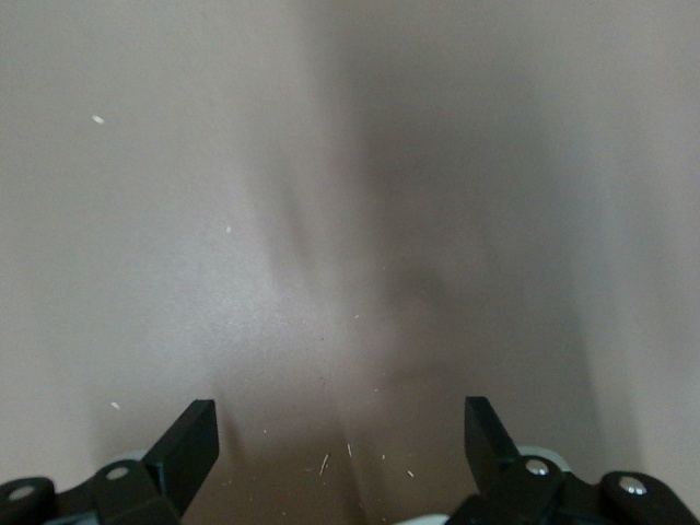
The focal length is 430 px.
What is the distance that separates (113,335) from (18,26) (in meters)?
0.20

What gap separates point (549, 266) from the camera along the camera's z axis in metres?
0.31

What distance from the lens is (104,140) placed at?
271mm

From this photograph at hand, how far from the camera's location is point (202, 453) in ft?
0.46

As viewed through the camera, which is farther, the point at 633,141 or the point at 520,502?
the point at 633,141

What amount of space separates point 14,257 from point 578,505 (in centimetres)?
33.3

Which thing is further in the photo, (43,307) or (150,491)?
(43,307)

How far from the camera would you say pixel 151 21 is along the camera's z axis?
0.869ft

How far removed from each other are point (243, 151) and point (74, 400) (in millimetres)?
207

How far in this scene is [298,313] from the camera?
0.972 ft

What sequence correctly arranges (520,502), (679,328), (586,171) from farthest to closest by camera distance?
1. (679,328)
2. (586,171)
3. (520,502)

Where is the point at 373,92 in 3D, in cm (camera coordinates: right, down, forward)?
(1.3, -11.7, 28.2)

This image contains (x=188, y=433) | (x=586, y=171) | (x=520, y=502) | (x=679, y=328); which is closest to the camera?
(x=520, y=502)

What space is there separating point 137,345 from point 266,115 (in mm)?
179

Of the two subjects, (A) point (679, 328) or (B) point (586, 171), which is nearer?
(B) point (586, 171)

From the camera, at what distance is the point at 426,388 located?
31.1 centimetres

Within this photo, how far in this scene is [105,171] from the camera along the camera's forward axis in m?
0.27

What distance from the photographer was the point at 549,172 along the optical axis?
298 mm

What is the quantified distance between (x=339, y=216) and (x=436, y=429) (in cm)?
17.3

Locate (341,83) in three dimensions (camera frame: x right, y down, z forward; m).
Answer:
(-0.008, -0.121, 0.280)

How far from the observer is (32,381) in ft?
0.94

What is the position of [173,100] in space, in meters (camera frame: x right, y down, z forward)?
(-0.116, -0.108, 0.272)

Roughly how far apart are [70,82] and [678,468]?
1.712 ft
